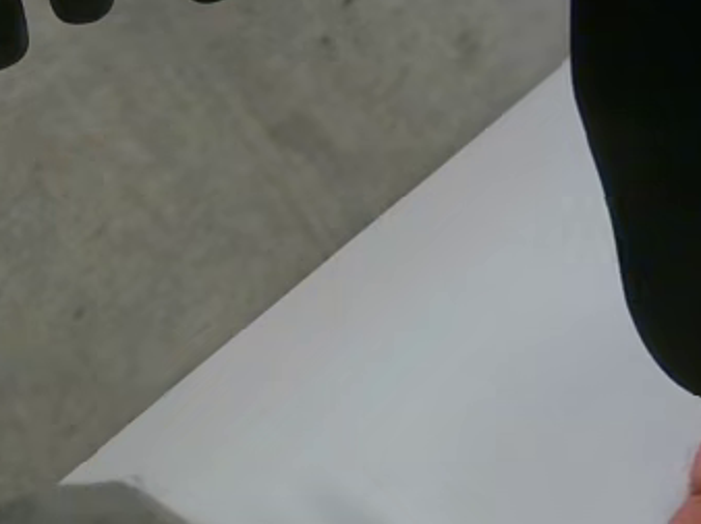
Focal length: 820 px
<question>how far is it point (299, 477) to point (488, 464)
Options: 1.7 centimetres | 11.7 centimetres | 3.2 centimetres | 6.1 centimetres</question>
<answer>11.7 centimetres</answer>
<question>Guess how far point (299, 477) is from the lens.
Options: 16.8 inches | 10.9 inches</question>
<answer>16.8 inches</answer>
